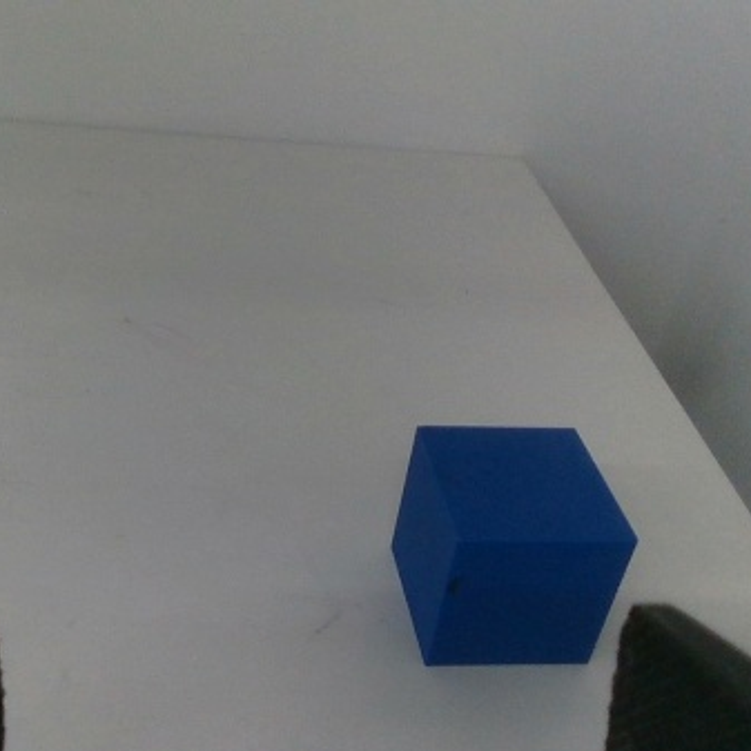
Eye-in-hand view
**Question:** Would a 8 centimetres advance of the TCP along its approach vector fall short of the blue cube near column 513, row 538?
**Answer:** Yes.

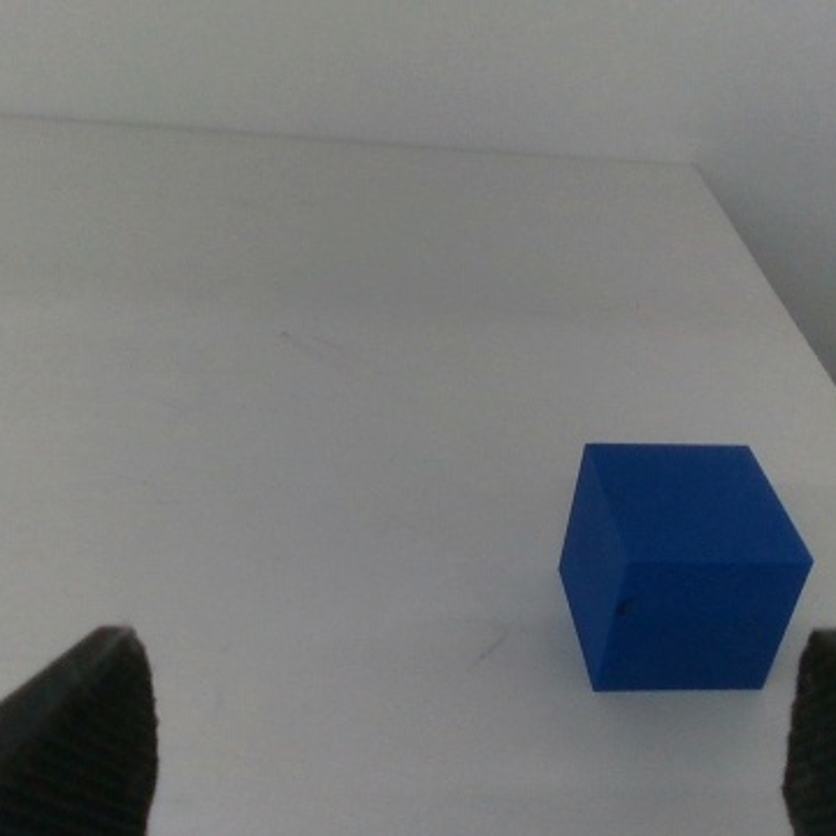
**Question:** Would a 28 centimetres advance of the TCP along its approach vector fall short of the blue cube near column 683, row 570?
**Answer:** No.

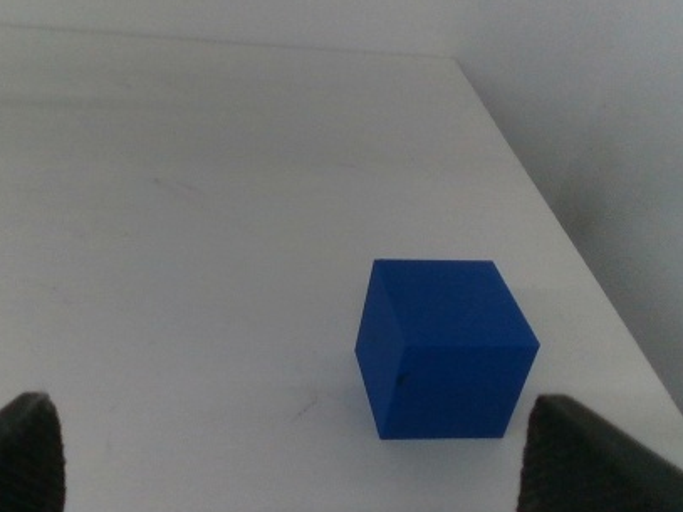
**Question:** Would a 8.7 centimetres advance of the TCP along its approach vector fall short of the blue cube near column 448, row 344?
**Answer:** Yes.

